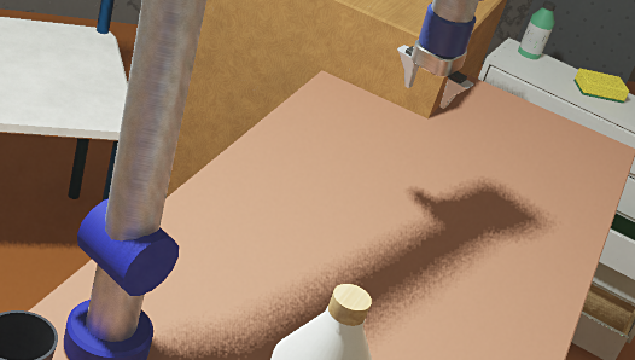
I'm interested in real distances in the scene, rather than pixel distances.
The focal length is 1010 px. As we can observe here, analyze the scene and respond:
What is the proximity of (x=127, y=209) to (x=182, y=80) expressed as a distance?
14.8cm

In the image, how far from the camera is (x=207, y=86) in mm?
1892

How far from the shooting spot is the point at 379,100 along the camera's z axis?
1743 mm

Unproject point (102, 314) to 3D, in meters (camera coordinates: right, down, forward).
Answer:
(-0.221, 0.138, 1.032)

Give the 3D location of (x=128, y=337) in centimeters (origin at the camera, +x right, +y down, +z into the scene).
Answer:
(-19.9, 16.6, 106.0)

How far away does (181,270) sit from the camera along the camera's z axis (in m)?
1.230

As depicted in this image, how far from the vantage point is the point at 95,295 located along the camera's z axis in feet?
3.376

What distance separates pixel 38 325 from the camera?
95.7cm

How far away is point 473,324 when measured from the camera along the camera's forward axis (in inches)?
51.12

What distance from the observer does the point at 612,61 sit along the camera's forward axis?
2.796m

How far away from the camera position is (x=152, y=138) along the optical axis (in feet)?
2.990

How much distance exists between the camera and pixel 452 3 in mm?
1202

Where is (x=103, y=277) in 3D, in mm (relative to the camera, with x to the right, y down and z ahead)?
(-215, 97, 1010)
